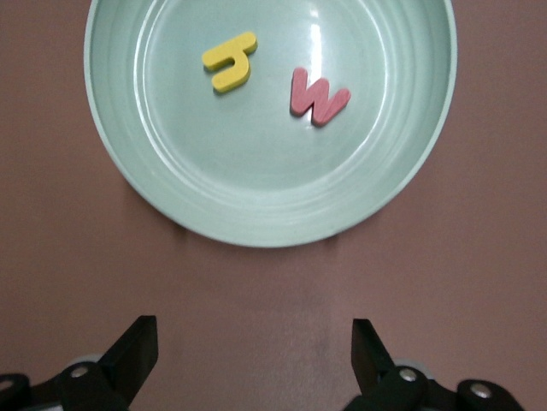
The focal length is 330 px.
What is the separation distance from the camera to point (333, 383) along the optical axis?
217mm

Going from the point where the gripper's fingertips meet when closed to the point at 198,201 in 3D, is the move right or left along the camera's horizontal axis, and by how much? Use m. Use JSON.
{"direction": "left", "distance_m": 0.035}

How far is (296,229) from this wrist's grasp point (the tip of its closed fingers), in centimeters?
5.9

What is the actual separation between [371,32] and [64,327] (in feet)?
0.887

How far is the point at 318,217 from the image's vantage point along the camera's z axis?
0.189 meters

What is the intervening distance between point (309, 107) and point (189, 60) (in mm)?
78

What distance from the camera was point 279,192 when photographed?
0.660ft

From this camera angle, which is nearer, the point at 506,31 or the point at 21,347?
the point at 506,31

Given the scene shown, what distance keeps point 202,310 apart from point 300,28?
185 mm

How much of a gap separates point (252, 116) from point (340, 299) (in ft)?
0.416

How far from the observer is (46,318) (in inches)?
8.62

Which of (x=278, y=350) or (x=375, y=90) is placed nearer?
(x=375, y=90)

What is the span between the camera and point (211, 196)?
19.9 cm

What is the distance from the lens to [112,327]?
0.218 metres

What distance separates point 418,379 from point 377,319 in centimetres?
11.5

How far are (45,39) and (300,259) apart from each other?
21.1 cm

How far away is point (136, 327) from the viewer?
0.135 meters

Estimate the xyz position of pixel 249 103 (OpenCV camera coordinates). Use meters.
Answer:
(-0.016, -0.064, 0.199)

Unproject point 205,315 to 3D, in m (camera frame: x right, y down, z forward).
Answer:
(-0.046, 0.069, 0.216)

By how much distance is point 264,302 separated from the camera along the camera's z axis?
0.214 metres

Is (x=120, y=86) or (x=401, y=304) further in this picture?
(x=401, y=304)

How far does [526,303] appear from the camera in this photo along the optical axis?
0.210 metres

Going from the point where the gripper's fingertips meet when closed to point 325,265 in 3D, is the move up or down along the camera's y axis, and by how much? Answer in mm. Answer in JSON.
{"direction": "up", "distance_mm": 27}

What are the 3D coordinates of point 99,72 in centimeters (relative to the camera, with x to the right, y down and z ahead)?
(-9.8, -7.6, 18.3)

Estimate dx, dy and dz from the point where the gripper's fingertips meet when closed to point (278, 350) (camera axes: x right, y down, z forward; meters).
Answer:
(0.012, 0.030, 0.052)
